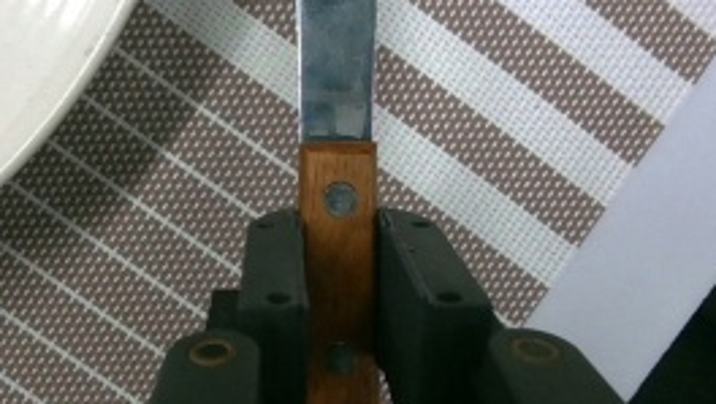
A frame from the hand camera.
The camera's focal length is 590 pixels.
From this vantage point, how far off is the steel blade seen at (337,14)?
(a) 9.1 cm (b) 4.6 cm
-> a
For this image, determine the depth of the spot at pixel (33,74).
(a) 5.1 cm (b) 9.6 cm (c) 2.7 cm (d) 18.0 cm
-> b
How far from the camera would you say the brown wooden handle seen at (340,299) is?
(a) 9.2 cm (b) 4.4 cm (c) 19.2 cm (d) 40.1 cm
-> a
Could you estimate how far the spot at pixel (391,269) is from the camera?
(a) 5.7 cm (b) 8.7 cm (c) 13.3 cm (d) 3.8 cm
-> b
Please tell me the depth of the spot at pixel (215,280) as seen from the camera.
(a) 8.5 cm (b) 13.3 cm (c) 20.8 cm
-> b
